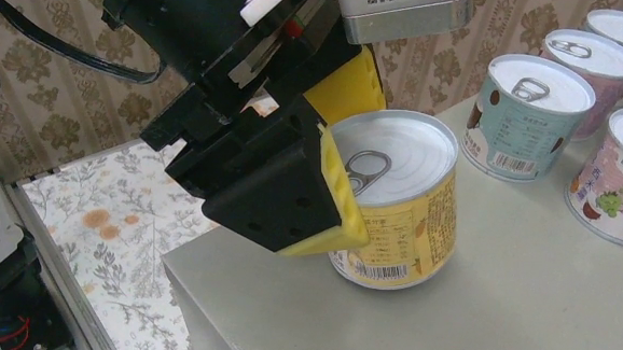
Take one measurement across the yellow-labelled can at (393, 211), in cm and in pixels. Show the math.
True size ≈ 9.5 cm
Endpoints: (392, 289), (395, 110)
Apparent size = √((395 − 392)² + (289 − 110)²) = 179 px
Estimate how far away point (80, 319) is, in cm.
56.6
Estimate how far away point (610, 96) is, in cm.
32.7
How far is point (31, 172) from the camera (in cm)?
78.7
